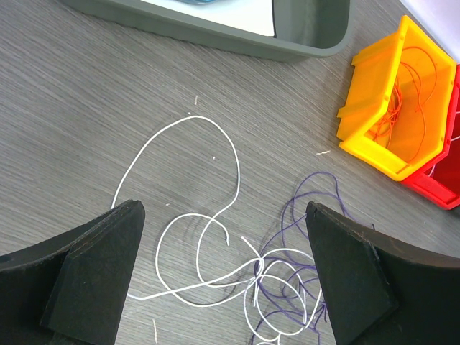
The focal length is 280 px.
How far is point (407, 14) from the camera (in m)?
0.487
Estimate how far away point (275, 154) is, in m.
0.352
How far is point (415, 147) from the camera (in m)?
0.391
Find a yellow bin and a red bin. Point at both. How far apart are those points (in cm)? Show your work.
Yellow bin: pixel (376, 64), depth ≈ 36.9 cm
Red bin: pixel (436, 190), depth ≈ 41.7 cm
Difference across the image ≈ 20.5 cm
Depth difference = 41.7 − 36.9 = 4.8 cm
Straight-line distance = √(difference across the image² + depth difference²) = √(20.5² + 4.8²) = 21.1 cm
